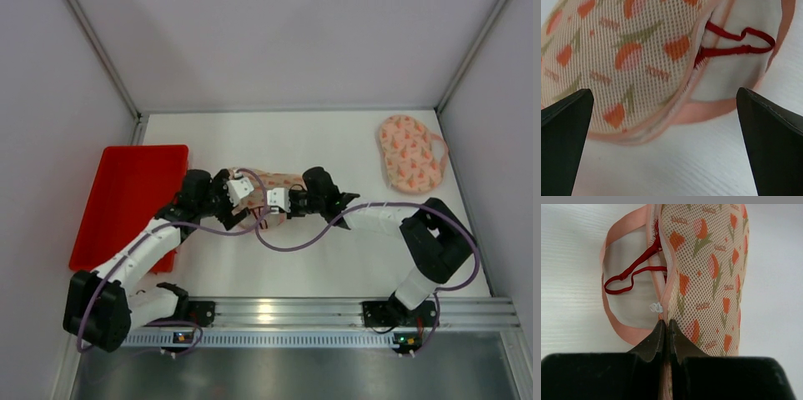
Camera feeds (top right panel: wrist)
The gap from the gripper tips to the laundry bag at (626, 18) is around 103 mm.
